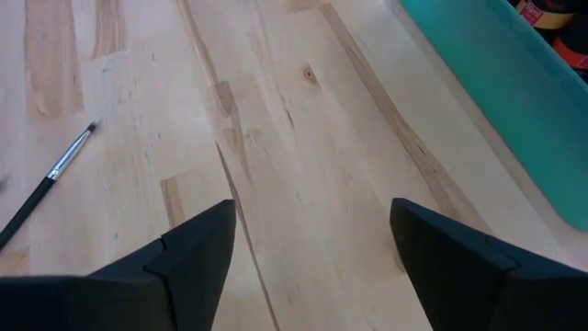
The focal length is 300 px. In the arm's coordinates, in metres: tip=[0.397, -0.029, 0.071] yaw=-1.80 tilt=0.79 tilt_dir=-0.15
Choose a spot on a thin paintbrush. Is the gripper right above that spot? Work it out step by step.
Thin paintbrush: at (58, 169)
Spot straight below the gripper: (320, 248)
Offset right in the picture: about -0.179 m
Offset up in the picture: about 0.052 m
Picture right, in the arm's axes = (cos(yaw), sin(yaw)) = (cos(-1.80), sin(-1.80)) = (-0.227, -0.974)
Picture up, in the arm's axes = (-sin(yaw), cos(yaw)) = (0.974, -0.227)
Move = offset right * picture right + offset up * picture up = -0.179 * (-0.227, -0.974) + 0.052 * (0.974, -0.227) = (0.091, 0.163) m
New position = tip + move = (0.397, -0.029) + (0.091, 0.163) = (0.488, 0.134) m
Distance to move = sqrt(0.091^2 + 0.163^2) = 0.187 m
Lined up (within 0.02 m)? 0.187 >= 0.02, so no
